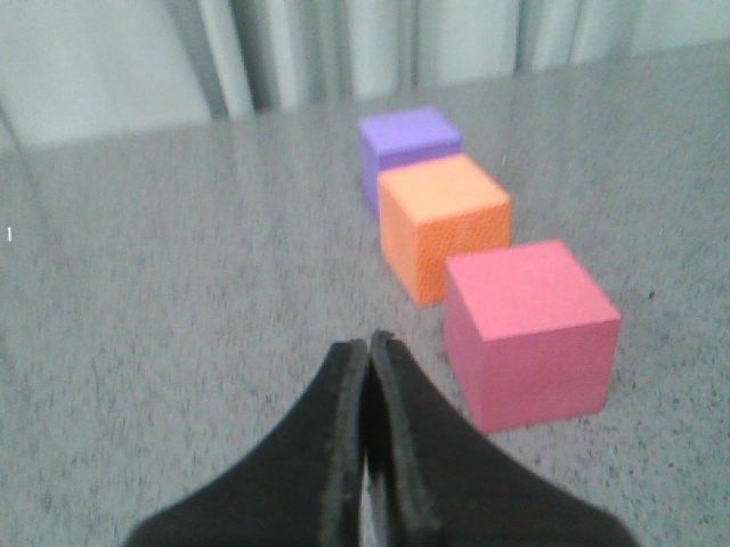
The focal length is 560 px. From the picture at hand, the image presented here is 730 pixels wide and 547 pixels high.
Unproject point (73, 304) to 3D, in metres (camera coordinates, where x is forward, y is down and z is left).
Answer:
(0.363, 0.037, 0.188)

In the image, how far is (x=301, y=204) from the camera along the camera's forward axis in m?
0.448

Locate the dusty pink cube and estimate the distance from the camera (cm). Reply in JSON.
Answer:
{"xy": [532, 333], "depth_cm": 22.9}

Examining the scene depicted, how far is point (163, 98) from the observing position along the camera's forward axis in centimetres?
58.9

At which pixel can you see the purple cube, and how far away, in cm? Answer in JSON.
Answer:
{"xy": [406, 143], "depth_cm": 38.7}

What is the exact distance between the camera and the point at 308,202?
0.451 meters

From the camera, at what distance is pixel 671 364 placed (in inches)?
11.20

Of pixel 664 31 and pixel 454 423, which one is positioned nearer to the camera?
pixel 454 423

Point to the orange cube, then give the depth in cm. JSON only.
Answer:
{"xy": [443, 222], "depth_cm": 30.7}

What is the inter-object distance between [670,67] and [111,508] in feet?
2.209

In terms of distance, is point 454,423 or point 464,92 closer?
point 454,423

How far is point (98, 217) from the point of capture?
45.5 cm

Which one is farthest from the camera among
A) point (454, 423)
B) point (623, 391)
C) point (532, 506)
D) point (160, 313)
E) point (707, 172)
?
point (707, 172)

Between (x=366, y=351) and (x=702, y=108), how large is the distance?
1.800 feet

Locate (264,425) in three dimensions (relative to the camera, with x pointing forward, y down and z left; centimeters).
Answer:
(27.2, 8.6, 4.9)

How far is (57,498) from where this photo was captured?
0.248 metres

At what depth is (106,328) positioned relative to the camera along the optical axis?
341 mm

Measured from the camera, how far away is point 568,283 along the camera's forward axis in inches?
9.87

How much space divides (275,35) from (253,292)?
0.345m

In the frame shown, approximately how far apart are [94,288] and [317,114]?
1.023ft
